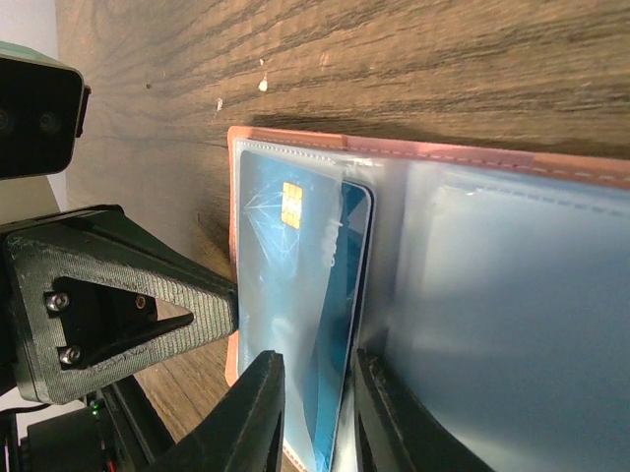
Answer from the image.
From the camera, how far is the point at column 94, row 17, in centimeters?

31.4 centimeters.

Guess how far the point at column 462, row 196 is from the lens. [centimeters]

7.3 centimeters.

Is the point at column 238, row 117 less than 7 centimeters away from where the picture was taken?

No.

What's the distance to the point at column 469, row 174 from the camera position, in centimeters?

7.3 centimeters.

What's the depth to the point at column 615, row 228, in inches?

2.2 inches.

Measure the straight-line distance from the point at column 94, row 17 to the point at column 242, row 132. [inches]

10.8 inches.

